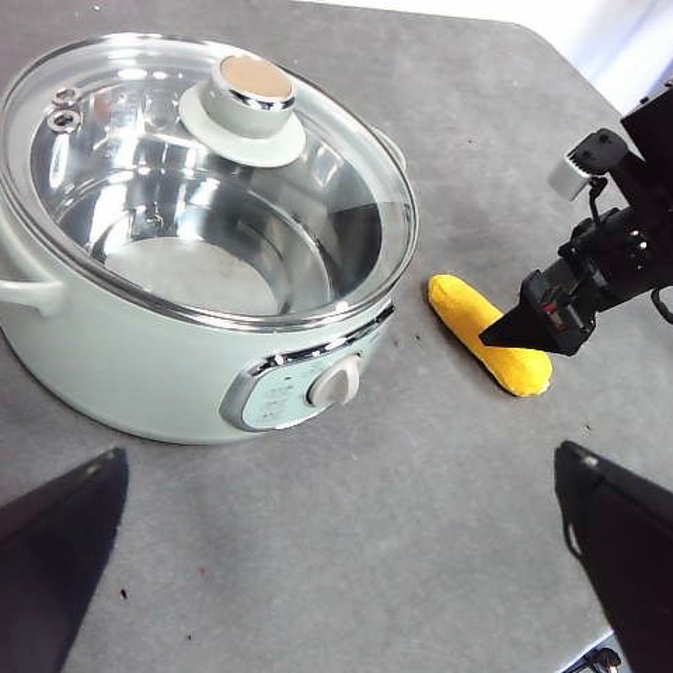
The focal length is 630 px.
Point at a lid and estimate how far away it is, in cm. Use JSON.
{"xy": [187, 171], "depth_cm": 45.2}
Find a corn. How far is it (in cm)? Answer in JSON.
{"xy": [523, 370], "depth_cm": 51.5}
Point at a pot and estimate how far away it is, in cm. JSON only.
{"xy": [202, 227], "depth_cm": 49.2}
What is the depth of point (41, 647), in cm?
10.0
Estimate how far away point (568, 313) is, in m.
0.462
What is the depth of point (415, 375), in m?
0.511
